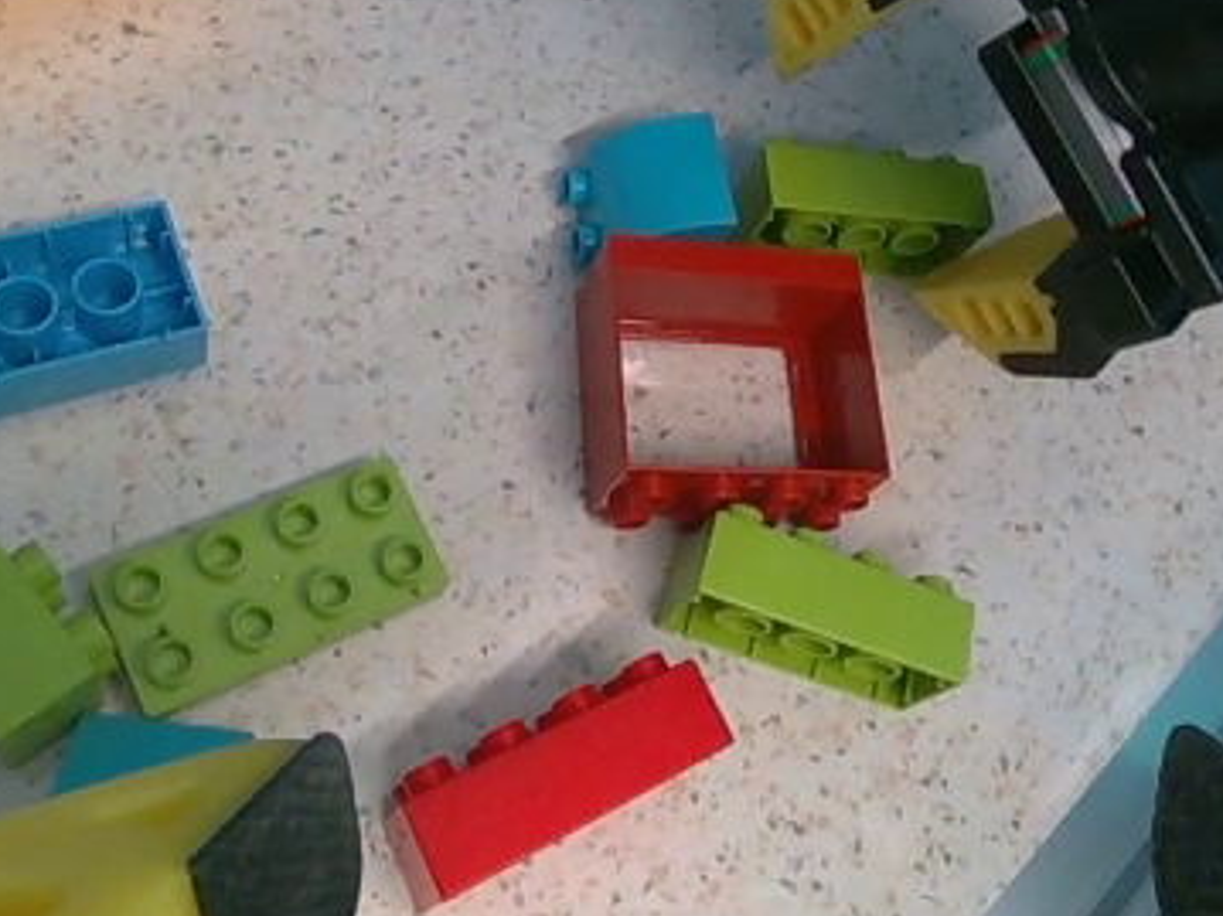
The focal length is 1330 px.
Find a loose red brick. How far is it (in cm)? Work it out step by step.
Position in the image: (563, 778)
Edges: (524, 723), (581, 828)
Size in pixels = √((581 − 524)² + (828 − 723)²) = 119 px
Actual size ≈ 2.3 cm
Depth = focal length × actual size ÷ size in pixels = 1330 × 2.3 ÷ 119 = 25.7 cm
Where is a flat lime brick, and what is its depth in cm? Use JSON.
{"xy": [812, 604], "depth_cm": 28.4}
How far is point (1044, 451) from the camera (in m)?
0.361
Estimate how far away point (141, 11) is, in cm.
32.2
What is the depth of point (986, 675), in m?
0.326
